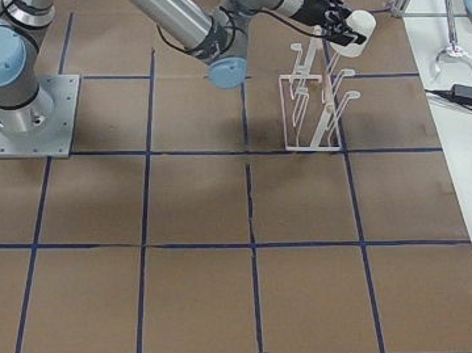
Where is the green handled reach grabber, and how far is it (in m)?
(452, 49), 1.417 m
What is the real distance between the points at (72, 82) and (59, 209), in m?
0.36
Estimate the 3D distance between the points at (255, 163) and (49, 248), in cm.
51.1
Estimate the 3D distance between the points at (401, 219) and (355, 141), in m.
0.22
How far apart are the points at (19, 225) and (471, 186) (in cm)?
109.5
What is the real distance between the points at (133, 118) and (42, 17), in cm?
31.4
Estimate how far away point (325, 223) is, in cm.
108.3
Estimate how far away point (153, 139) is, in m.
1.20
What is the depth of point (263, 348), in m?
0.95
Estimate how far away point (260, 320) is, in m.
0.98
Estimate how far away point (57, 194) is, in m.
1.12
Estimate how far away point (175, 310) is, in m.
0.99
